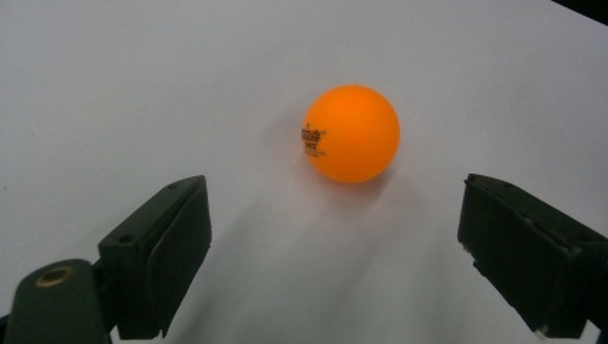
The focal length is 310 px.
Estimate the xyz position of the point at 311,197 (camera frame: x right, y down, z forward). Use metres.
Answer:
(0.004, 0.011, 0.133)

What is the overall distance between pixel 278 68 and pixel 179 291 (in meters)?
0.131

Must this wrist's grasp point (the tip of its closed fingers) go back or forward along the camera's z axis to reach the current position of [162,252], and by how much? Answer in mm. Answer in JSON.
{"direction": "back", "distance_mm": 49}

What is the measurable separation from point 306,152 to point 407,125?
0.071m

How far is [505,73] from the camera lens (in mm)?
203

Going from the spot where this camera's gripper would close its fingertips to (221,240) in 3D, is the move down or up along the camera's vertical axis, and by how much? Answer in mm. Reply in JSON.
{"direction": "down", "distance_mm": 19}

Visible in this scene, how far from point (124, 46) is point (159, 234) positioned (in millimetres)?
143

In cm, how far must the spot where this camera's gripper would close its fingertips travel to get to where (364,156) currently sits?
1.7

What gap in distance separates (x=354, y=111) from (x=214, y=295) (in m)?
0.082

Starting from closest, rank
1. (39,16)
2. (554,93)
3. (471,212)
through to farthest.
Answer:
(471,212)
(39,16)
(554,93)

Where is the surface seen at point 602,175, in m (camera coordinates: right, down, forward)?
(0.164, 0.002, 0.168)

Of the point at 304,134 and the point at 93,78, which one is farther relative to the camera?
the point at 93,78

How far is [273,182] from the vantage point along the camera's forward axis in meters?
0.134

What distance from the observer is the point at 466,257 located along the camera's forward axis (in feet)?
0.427

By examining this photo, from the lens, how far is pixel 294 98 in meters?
0.162

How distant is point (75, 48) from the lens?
0.156 m

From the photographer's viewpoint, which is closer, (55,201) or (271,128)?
(55,201)

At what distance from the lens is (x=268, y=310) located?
108 mm

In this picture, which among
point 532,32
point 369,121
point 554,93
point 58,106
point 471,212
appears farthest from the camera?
point 532,32

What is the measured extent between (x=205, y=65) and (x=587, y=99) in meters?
0.242

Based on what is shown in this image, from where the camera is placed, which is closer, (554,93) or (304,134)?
(304,134)

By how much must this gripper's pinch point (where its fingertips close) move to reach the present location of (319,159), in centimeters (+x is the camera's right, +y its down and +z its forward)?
(-0.4, -1.1, 0.7)

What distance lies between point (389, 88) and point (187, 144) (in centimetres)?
11.4

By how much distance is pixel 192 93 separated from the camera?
0.153 m

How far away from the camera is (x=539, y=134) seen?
7.00 inches

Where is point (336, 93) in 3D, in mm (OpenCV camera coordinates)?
(13, -29, 117)

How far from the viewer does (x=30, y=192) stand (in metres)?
0.116
